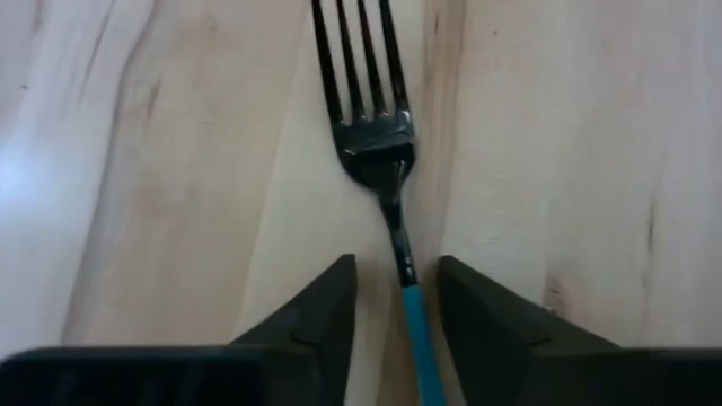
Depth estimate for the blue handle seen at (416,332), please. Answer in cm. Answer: 8.5cm
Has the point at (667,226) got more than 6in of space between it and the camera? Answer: no
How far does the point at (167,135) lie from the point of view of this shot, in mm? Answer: 92mm
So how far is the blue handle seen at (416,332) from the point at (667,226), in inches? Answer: 2.7in
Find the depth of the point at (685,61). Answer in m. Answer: 0.099m
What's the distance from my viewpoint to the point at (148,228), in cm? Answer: 8.9cm
